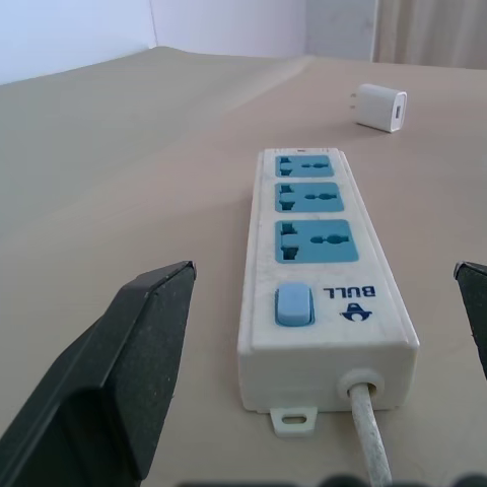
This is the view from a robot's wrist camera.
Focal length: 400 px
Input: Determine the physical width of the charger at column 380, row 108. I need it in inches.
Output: 2.0 inches.
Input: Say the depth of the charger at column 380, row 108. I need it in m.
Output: 0.379 metres.
